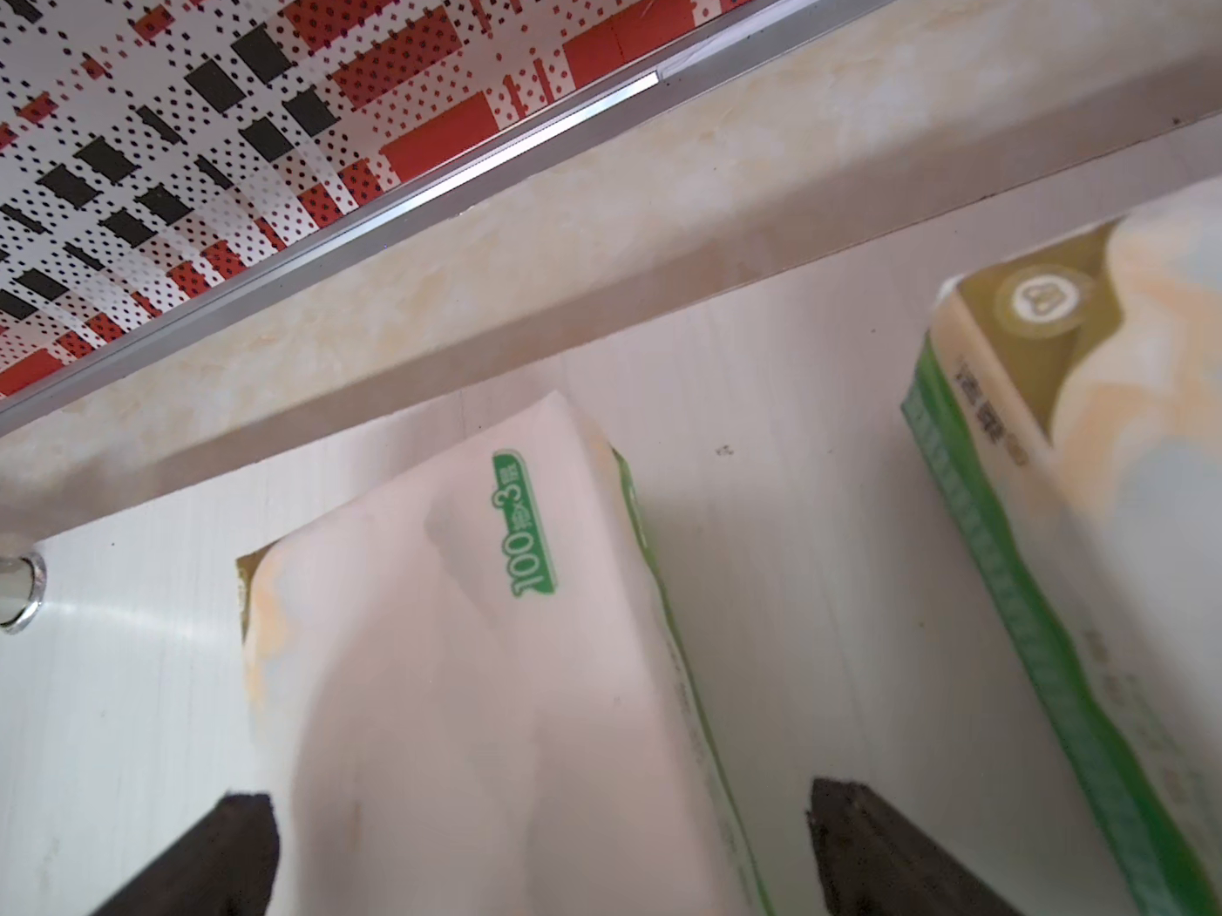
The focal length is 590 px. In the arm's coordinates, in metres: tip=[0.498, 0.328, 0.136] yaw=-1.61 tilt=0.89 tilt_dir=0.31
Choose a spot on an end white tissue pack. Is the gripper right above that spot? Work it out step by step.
End white tissue pack: pixel (519, 879)
Where the gripper would land: (540, 838)
Gap right in the picture ≈ 0.000 m
Gap up in the picture ≈ -0.004 m
Picture right, in the arm's axes = (cos(yaw), sin(yaw)) = (cos(-1.61), sin(-1.61)) = (-0.039, -0.999)
Picture up, in the arm's axes = (-sin(yaw), cos(yaw)) = (0.999, -0.039)
Move = gap right × picture right + gap up × picture up = 0.000 × (-0.039, -0.999) + (-0.004) × (0.999, -0.039) = (-0.004, 0.000) m
Target = tip + move = (0.498, 0.328) + (-0.004, 0.000) = (0.494, 0.328) m
Distance to move = √((-0.004)² + 0.000²) = 0.004 m
Lined up (within 0.02 m)? 0.004 < 0.02, so yes
